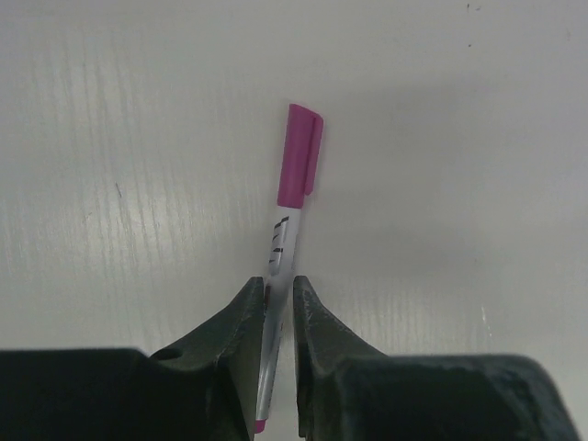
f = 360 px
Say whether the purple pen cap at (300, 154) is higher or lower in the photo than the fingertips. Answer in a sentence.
In the photo, the purple pen cap at (300, 154) appears higher than the fingertips.
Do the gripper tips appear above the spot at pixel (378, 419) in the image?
Yes.
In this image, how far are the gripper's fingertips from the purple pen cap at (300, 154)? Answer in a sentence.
From the fingertips, the distance to the purple pen cap at (300, 154) comes to 2.1 inches.
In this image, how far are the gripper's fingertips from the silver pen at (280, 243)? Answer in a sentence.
From the fingertips, the distance to the silver pen at (280, 243) comes to 0.6 inches.
